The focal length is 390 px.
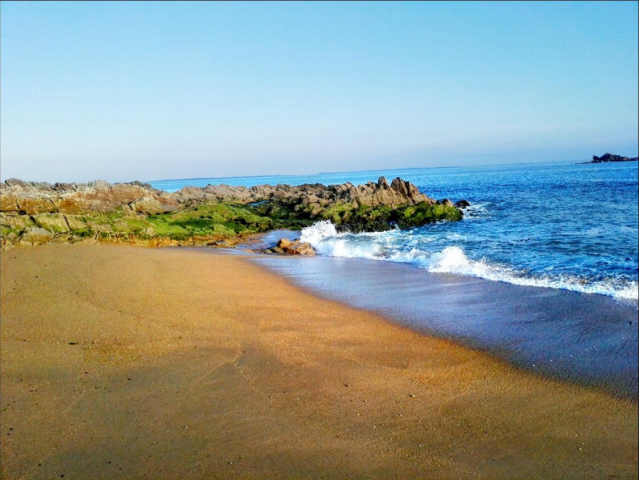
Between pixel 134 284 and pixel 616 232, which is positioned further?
pixel 616 232

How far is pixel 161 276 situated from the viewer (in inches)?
371

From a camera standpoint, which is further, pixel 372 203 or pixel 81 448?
pixel 372 203

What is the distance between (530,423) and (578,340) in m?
2.69

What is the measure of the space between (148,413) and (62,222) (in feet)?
41.5

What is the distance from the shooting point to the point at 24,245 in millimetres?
6804

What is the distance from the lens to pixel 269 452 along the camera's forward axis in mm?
3913

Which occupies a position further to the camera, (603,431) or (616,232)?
(616,232)

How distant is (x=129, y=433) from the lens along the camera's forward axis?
408 centimetres

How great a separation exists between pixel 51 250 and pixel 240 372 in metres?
5.57

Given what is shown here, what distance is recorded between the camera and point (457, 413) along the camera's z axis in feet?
14.9

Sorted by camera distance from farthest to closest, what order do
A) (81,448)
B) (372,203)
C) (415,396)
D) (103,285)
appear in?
(372,203) → (103,285) → (415,396) → (81,448)

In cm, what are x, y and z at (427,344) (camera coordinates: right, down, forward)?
(179, 174, 656)

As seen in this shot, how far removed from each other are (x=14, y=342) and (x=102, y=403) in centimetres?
179

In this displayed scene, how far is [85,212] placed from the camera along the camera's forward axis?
22427 mm

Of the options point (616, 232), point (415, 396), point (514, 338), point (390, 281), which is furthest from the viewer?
point (616, 232)

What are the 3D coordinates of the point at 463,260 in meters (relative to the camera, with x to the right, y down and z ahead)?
(4.58, 0.65, 12.50)

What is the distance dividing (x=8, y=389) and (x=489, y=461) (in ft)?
17.3

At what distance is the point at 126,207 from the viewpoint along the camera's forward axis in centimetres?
2327

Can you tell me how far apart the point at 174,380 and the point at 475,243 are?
13.4 metres

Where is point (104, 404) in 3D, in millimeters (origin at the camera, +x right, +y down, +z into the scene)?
(-2518, 1922, 4603)

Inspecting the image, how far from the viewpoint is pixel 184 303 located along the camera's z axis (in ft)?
26.5

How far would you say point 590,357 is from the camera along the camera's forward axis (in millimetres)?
5612
